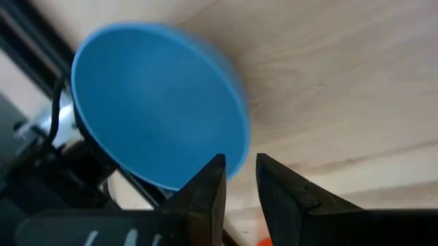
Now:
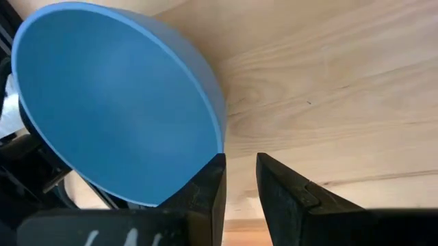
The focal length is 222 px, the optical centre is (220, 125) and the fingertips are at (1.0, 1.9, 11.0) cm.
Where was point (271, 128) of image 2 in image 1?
[291, 113]
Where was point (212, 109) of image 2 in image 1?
[240, 103]
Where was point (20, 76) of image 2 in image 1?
[78, 86]
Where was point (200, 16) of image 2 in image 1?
[216, 18]
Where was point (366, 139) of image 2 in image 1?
[378, 114]
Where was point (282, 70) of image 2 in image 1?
[294, 58]
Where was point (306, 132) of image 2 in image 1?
[322, 114]
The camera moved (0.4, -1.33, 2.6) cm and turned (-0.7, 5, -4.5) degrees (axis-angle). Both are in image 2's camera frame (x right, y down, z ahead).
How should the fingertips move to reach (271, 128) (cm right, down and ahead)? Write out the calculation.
In image 1: (291, 113)
Lens distortion: small
With the camera's turn undone = (291, 113) rotated by (0.7, -5, 4.5) degrees = (271, 115)
Shift in y = 115 - 128 = -13 px
Pixels from centre = 115 - 125 = -10 px
Depth = (focal length * move down - pixels from centre * move ahead) / shift = (222 * (-1.33) - (-10) * 2.6) / (-13) = (-295.26 - (-26)) / (-13) = -269.26 / (-13) = 20.7 cm
Right of the camera = (x - centre x) * depth / focal length = (271 - 220) * 20.7 / 222 = 4.8 cm
Down from the camera = (y - centre y) * depth / focal length = (128 - 125) * 20.7 / 222 = 0.3 cm
Offset = (right, down, depth) - fingertips = (4.8, 0.3, 20.7) - (1.0, 1.9, 11.0) = (3.8, -1.6, 9.7) cm
Between the fingers? no
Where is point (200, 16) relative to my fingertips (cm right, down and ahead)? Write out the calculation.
In image 1: (216, 18)
Lens distortion: small
With the camera's turn undone = (216, 18) rotated by (0.7, -5, 4.5) degrees = (205, 13)
Shift in x = 205 - 200 = 5 px, too small to triangulate
Estimated depth ≈ 16.1 cm
Right of the camera = (x - centre x) * depth / focal length = (200 - 220) * 16.1 / 222 = -1.5 cm
Down from the camera = (y - centre y) * depth / focal length = (16 - 125) * 16.1 / 222 = -7.9 cm
Offset = (right, down, depth) - fingertips = (-1.5, -7.9, 16.1) - (1.0, 1.9, 11.0) = (-2.5, -9.8, 5.1) cm
Between the fingers? no
